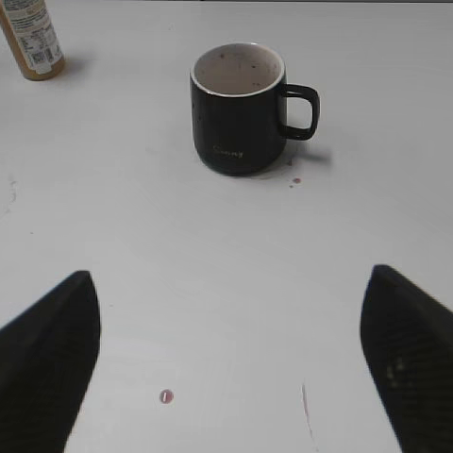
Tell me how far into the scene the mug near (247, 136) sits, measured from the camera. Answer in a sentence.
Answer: I'd estimate 39 cm.
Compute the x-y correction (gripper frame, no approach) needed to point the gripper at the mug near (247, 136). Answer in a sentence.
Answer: The in-plane displacement from the gripper axis to the mug near (247, 136) amounts to 2 cm to the right and 3 cm down.
